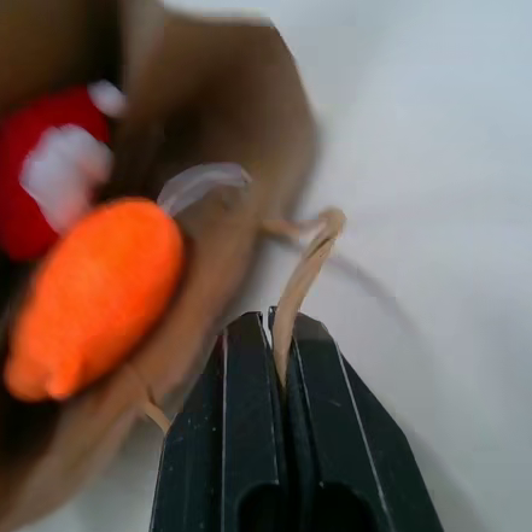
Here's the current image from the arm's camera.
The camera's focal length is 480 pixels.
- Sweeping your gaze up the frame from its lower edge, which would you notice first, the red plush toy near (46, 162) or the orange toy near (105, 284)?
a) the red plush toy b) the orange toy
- b
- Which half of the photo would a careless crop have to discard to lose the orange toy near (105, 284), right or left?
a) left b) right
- a
